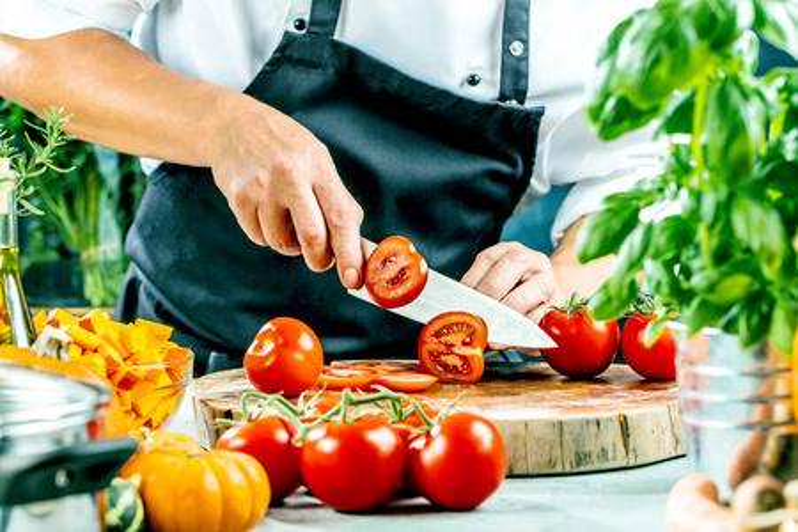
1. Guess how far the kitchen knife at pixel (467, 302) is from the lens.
127.9 cm
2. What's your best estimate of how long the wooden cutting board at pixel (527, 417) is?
35.0 cm
